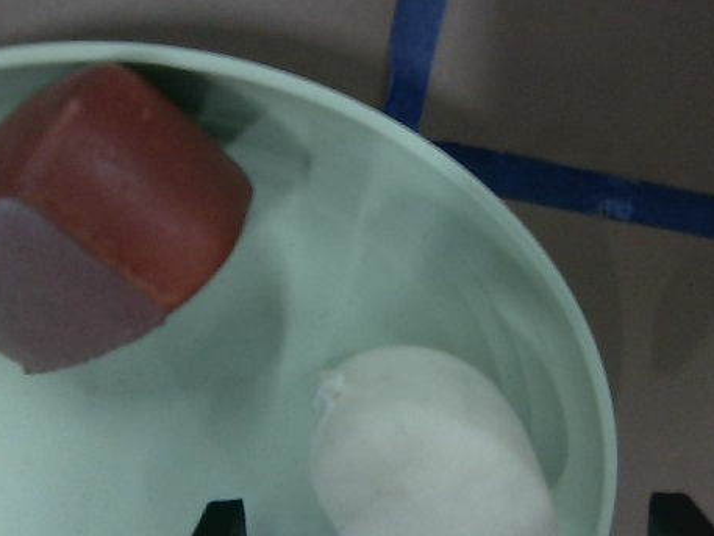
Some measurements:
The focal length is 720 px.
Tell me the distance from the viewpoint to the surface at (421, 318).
16.2 cm or so.
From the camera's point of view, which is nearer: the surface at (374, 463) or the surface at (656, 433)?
The closer one is the surface at (374, 463).
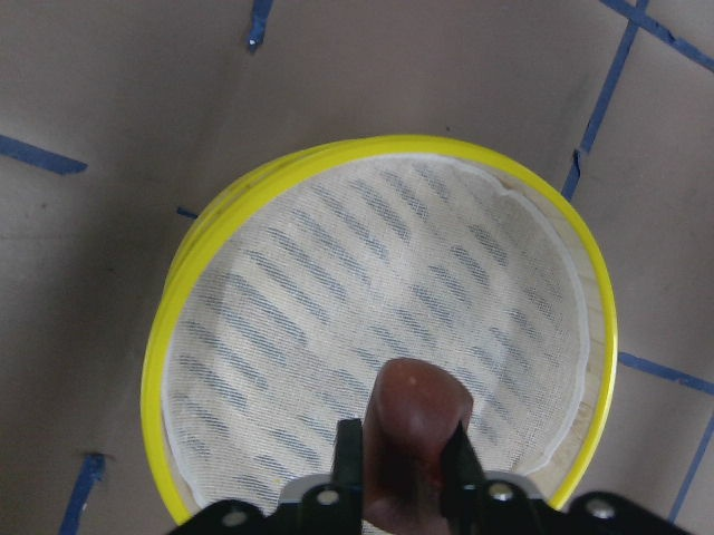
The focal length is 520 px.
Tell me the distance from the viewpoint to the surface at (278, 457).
25.0 cm or so.
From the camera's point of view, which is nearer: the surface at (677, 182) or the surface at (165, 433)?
The closer one is the surface at (165, 433).
